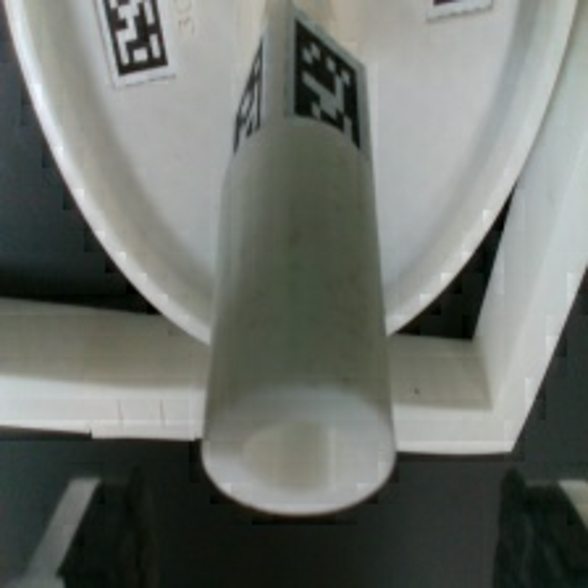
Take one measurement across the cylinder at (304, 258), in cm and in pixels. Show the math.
True size ≈ 3.5 cm
Edge pixels: (221, 258), (376, 258)
Size in pixels = 376 − 221 = 155 px
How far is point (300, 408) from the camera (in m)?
0.077
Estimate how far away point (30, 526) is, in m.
0.278
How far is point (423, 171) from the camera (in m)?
0.191
